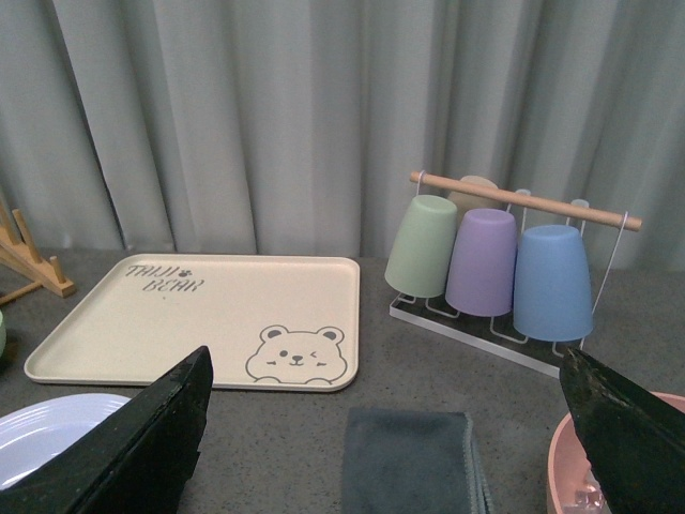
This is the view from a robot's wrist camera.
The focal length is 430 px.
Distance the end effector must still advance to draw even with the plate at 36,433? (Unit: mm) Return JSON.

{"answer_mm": 178}

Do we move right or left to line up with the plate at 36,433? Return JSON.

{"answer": "left"}

